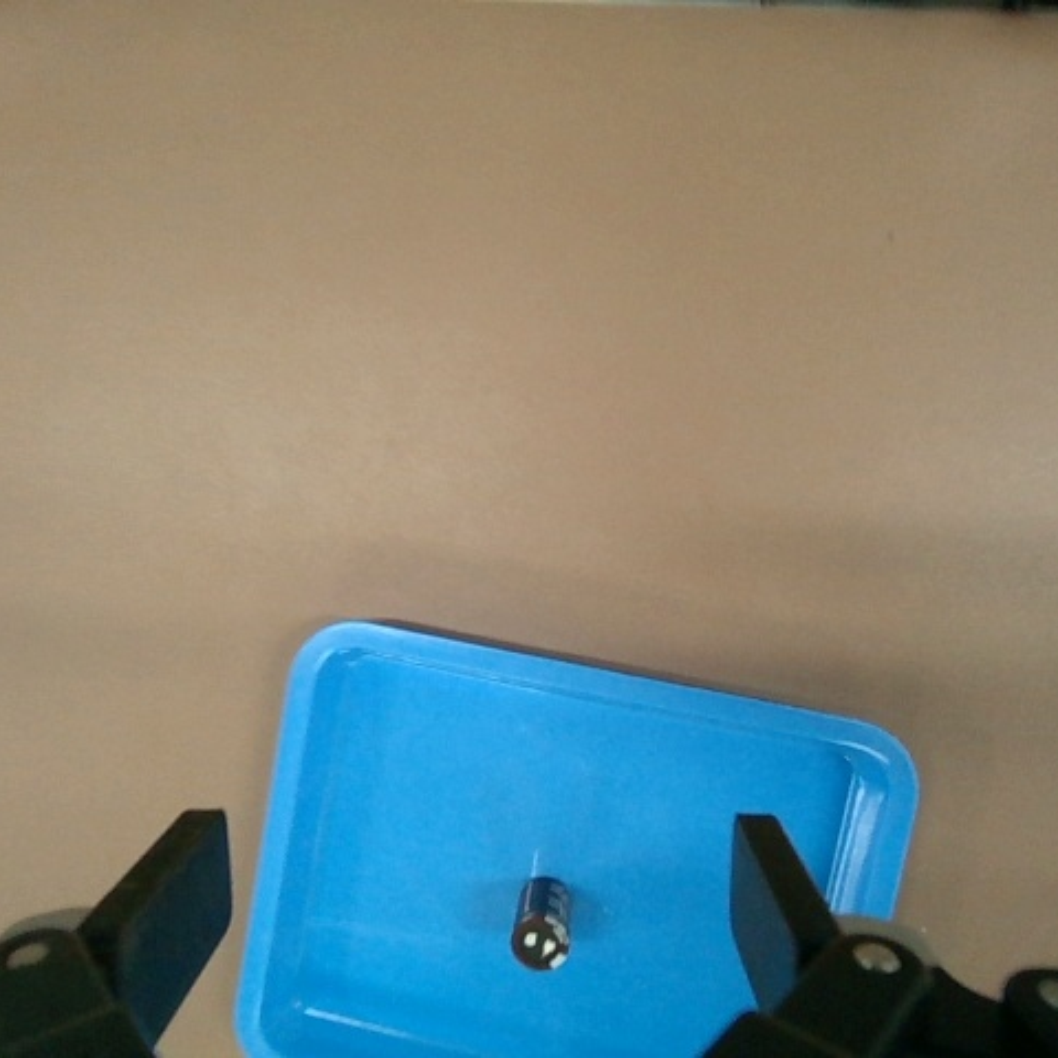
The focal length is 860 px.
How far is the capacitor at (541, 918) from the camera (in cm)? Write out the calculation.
True size ≈ 5.2 cm
Edges: (539, 970), (544, 876)
Apparent size = sqrt((544 - 539)^2 + (970 - 876)^2) = 94 px
Distance from the camera = focal length * true size / apparent size = 860 * 5.2 / 94 = 47.6 cm
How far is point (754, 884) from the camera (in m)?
0.134
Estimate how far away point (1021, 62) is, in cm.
44.1
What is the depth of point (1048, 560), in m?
0.453
